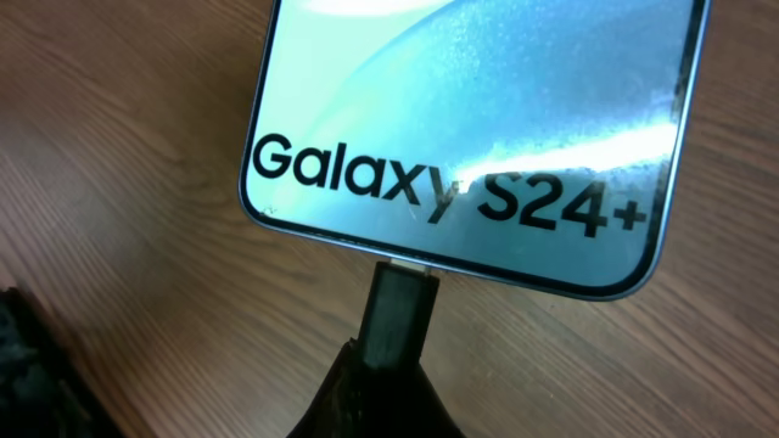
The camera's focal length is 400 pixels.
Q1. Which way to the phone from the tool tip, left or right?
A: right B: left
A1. A

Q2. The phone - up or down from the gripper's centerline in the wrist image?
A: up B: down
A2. A

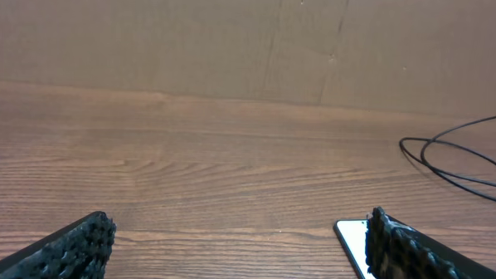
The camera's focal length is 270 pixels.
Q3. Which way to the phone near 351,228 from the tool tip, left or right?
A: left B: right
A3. B

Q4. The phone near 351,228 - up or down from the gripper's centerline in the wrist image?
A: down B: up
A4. A

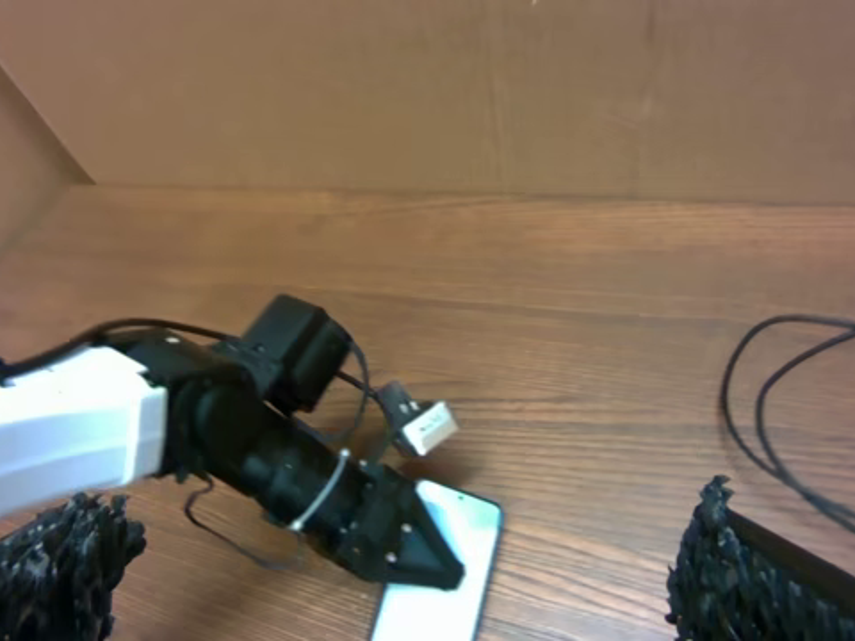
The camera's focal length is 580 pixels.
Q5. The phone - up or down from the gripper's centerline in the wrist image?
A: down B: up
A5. A

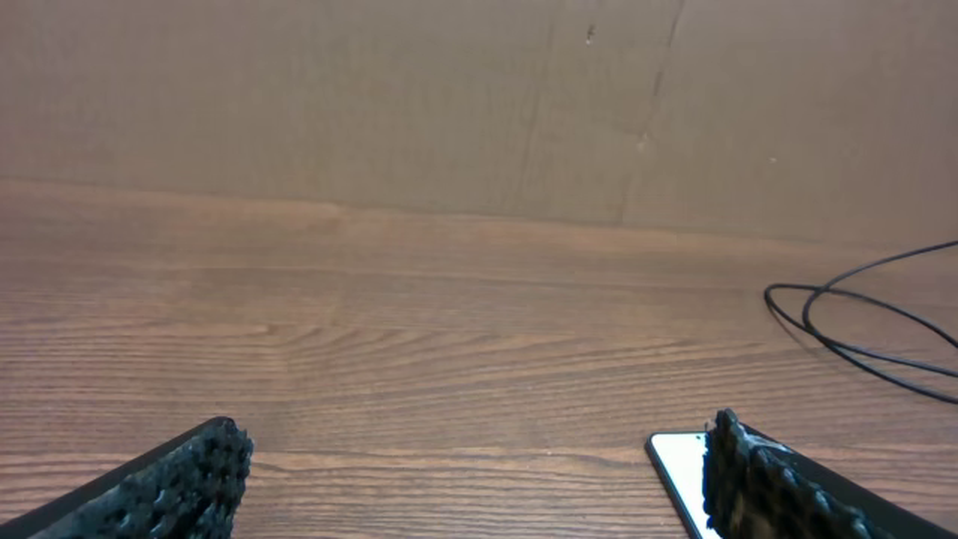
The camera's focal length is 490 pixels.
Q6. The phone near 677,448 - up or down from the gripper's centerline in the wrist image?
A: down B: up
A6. A

